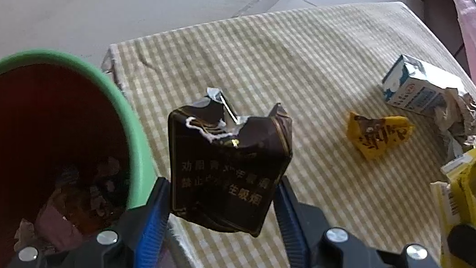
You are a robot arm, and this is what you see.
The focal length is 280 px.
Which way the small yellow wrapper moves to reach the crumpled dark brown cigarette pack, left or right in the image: left.
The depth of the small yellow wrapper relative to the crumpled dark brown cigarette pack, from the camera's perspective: farther.
